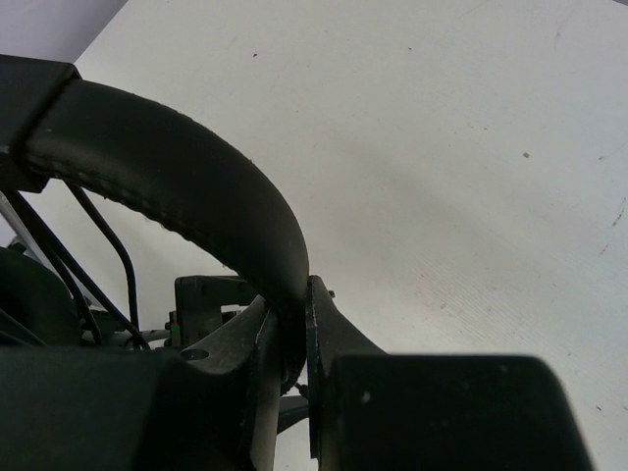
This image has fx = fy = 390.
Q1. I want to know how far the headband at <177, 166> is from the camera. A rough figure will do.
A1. ~3 in.

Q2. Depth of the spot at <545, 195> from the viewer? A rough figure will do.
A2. ~16 in.

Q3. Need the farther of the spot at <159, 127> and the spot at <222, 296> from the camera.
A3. The spot at <222, 296>.

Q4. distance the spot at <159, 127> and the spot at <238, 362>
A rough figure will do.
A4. ~2 in.

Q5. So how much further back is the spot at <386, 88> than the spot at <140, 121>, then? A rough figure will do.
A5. ~17 in.

